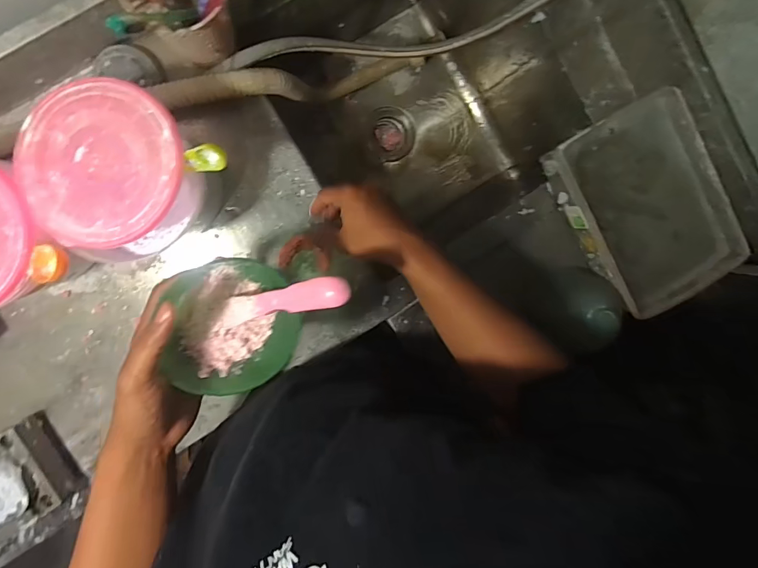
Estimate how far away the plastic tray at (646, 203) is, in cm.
60.8
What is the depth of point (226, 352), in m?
0.356
